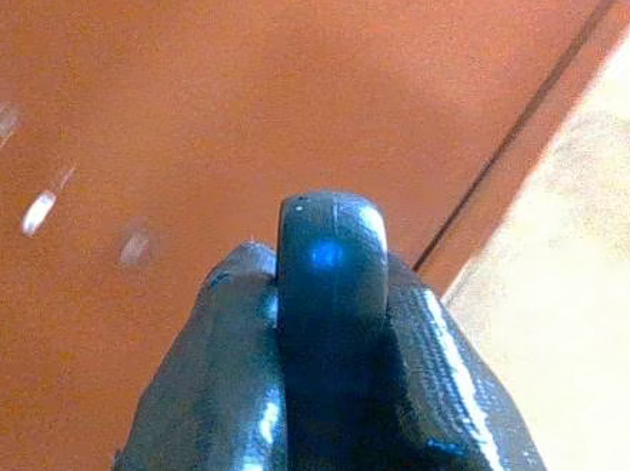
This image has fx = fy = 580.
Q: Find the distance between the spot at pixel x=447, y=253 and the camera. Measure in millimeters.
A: 639 mm
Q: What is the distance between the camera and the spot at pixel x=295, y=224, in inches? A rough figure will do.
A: 3 in
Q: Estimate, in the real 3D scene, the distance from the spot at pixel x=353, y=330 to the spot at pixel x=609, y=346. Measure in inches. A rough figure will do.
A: 27 in
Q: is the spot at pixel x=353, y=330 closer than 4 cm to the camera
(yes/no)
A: No
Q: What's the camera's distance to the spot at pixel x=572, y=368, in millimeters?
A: 671 mm
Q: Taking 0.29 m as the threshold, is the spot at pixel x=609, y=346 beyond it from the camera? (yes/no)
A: Yes
